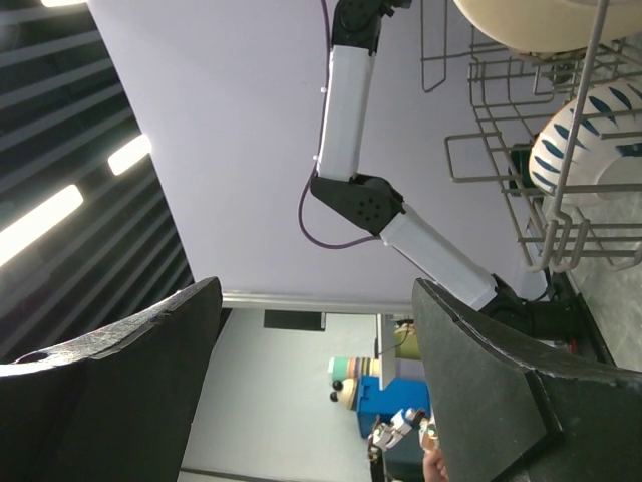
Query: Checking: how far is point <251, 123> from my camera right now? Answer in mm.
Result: 822 millimetres.
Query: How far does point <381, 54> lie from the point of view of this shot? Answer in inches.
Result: 27.6 inches.
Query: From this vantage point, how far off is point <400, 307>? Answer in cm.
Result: 102.3 centimetres.
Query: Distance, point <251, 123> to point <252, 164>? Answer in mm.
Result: 95 millimetres.
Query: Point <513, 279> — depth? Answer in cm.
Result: 93.8 centimetres.
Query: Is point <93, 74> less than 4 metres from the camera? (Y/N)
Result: Y.
